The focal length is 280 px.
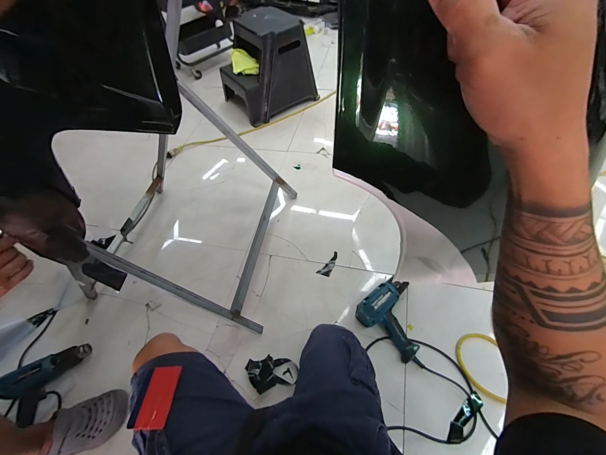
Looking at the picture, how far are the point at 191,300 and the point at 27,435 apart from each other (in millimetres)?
469

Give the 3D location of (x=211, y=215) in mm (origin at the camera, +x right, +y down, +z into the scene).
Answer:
(-397, -51, 1201)

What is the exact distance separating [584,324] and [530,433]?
0.302 feet

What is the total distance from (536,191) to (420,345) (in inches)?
30.86

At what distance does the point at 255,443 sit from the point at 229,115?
1653 mm

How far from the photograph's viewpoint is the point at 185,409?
50.3 centimetres

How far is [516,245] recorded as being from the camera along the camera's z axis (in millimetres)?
197

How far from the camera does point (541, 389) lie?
0.220 meters

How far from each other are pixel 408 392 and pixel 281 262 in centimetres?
56.5

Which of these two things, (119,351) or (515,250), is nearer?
(515,250)

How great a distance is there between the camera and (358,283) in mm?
971

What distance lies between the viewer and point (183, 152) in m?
1.515

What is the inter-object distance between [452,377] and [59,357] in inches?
45.67

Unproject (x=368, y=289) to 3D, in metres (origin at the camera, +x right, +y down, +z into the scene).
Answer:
(0.224, 0.214, 0.953)

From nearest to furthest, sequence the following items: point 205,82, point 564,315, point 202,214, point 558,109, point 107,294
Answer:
point 558,109 → point 564,315 → point 107,294 → point 202,214 → point 205,82

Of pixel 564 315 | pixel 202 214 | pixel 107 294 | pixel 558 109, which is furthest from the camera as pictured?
pixel 202 214

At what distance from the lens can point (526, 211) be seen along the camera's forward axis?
0.179 metres

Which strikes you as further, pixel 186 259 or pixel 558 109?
pixel 186 259

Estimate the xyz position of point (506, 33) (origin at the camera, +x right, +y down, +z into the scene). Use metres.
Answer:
(0.090, -0.086, 0.123)

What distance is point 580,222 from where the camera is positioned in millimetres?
161

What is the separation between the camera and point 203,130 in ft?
5.520

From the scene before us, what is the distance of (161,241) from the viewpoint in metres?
1.157

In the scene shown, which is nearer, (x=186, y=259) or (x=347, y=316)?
(x=347, y=316)
